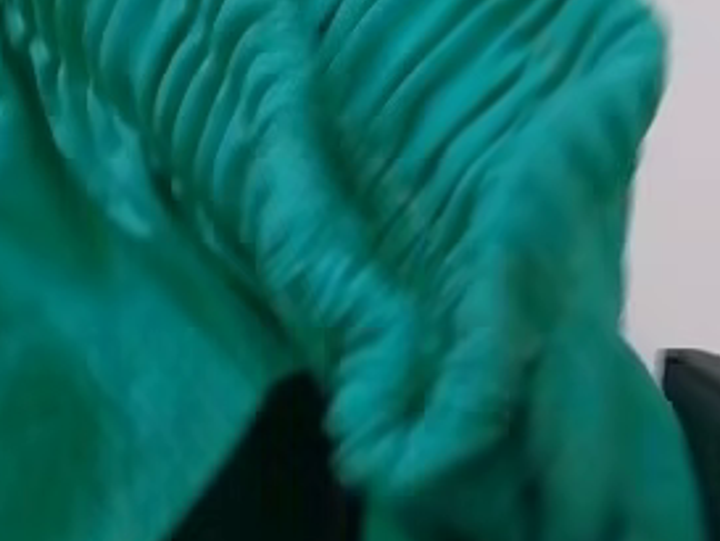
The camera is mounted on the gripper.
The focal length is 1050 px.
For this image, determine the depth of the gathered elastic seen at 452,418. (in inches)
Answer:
Close to 2.7 in.
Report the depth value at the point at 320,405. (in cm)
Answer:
7.2 cm.
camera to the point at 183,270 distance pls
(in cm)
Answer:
The depth is 9.6 cm.
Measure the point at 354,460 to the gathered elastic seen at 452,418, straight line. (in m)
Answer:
Estimated: 0.007 m.
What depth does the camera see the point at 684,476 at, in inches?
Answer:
Its depth is about 3.0 in.
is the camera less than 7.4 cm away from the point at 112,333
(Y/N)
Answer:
N
